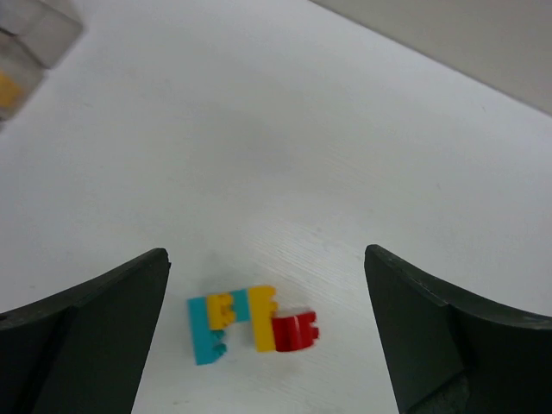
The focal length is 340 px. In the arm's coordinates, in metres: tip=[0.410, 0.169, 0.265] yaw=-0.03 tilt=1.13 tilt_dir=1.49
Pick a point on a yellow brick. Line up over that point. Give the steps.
Yellow brick: pixel (263, 306)
Going straight down, the gripper lands at: (253, 281)
Error right in the picture: about 0.010 m
Error up in the picture: about -0.027 m
Picture right, in the arm's axes = (cos(yaw), sin(yaw)) = (cos(-0.03), sin(-0.03)) = (1.000, -0.030)
Picture up, in the arm's axes = (-sin(yaw), cos(yaw)) = (0.030, 1.000)
Move = error right * picture right + error up * picture up = 0.010 * (1.000, -0.030) + (-0.027) * (0.030, 1.000) = (0.009, -0.027) m
New position = tip + move = (0.410, 0.169) + (0.009, -0.027) = (0.419, 0.142) m
Length of the move = sqrt(0.009^2 + (-0.027)^2) = 0.028 m
Lined up already (within 0.02 m)? 0.028 >= 0.02, so no
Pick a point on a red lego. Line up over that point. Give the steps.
Red lego: pixel (296, 334)
Going straight down, the gripper lands at: (253, 281)
Error right in the picture: about 0.040 m
Error up in the picture: about -0.052 m
Picture right, in the arm's axes = (cos(yaw), sin(yaw)) = (cos(-0.03), sin(-0.03)) = (1.000, -0.030)
Picture up, in the arm's axes = (-sin(yaw), cos(yaw)) = (0.030, 1.000)
Move = error right * picture right + error up * picture up = 0.040 * (1.000, -0.030) + (-0.052) * (0.030, 1.000) = (0.038, -0.053) m
New position = tip + move = (0.410, 0.169) + (0.038, -0.053) = (0.448, 0.116) m
Length of the move = sqrt(0.038^2 + (-0.053)^2) = 0.065 m
Lined up already (within 0.02 m)? 0.065 >= 0.02, so no
